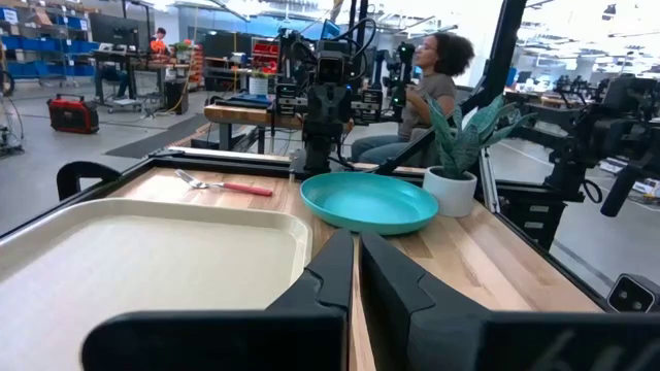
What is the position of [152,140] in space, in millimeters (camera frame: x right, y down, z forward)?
(-2089, -554, 3847)

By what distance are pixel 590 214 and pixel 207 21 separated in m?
5.23

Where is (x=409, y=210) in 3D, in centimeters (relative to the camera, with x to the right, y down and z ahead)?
(14.7, 4.2, 63.3)

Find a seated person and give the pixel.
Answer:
(433, 76)

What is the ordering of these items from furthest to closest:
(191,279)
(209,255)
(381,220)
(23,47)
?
1. (23,47)
2. (381,220)
3. (209,255)
4. (191,279)

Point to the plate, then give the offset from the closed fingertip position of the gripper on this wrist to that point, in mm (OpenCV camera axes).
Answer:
[370, 201], offset (66, 7, 557)

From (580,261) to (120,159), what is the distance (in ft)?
12.85

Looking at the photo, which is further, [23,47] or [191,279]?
[23,47]

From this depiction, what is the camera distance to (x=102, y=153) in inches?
128.91

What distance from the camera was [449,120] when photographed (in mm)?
748

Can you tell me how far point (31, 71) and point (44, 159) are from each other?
2753 mm

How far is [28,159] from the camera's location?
115.27 inches

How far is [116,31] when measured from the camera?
4618 mm

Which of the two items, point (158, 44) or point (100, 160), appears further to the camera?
point (158, 44)

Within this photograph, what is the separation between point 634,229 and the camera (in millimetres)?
2909

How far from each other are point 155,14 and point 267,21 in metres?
1.63

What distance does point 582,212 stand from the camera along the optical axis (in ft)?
10.39

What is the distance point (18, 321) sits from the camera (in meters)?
0.30

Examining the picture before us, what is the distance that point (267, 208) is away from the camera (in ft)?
1.95
